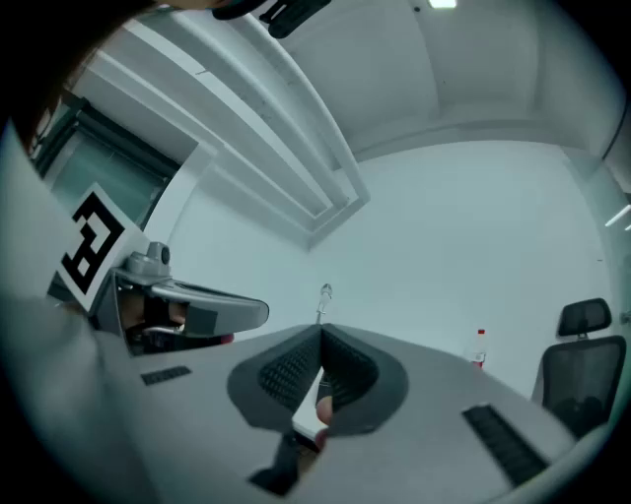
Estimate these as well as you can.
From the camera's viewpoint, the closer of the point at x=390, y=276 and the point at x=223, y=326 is the point at x=223, y=326.
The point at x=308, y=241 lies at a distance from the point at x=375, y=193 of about 677 millimetres.
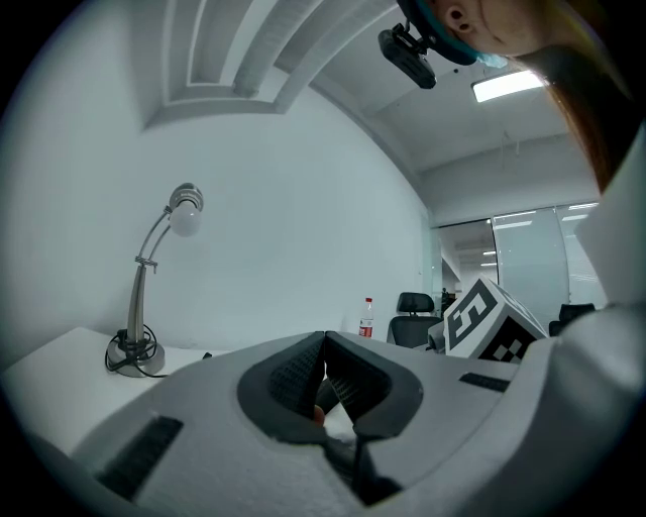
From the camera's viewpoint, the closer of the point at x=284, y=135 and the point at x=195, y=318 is the point at x=195, y=318.
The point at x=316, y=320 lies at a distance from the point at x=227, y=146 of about 819 millimetres.
